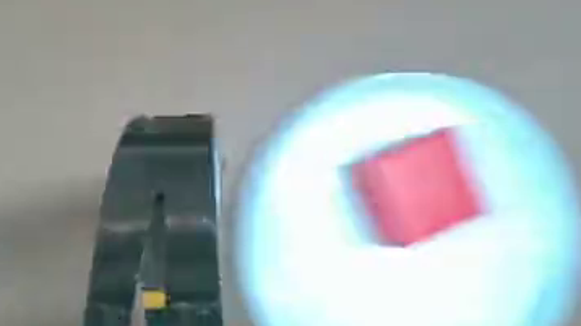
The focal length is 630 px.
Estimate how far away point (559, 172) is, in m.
0.356
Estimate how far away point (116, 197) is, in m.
0.128
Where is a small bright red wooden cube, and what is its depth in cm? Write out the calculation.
Pixel: (414, 188)
Edge pixels: (368, 211), (469, 166)
Size in pixels = sqrt((469 - 368)^2 + (211 - 166)^2) = 111 px
True size ≈ 6.0 cm
Distance = focal length * true size / size in pixels = 630 * 6.0 / 111 = 34.1 cm
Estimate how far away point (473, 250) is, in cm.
35.7
